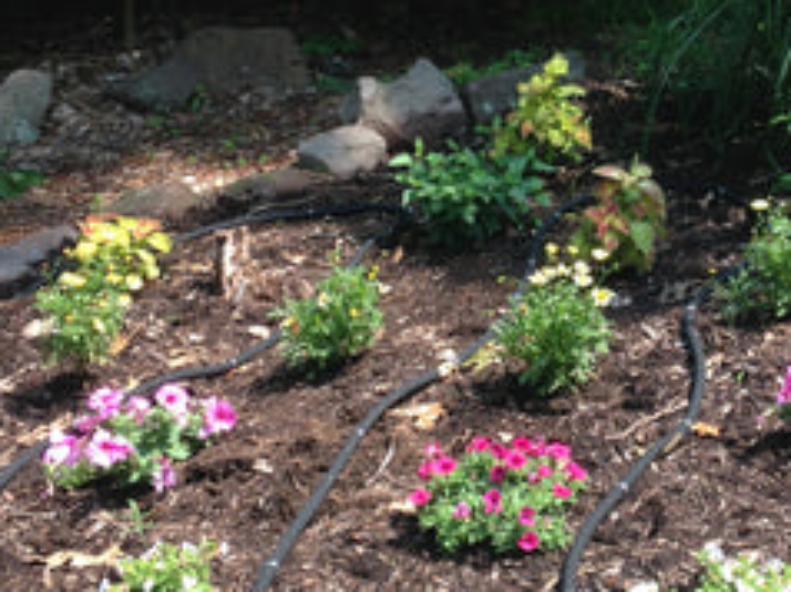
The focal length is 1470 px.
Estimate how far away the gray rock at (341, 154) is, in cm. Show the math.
Edge pixels: (296, 163), (386, 142)
Physical size ≈ 31.6 cm
Size in the image = √((386 − 296)² + (163 − 142)²) = 92 px
Depth = focal length × physical size / size in the image = 1470 × 31.6 / 92 = 504.9 cm
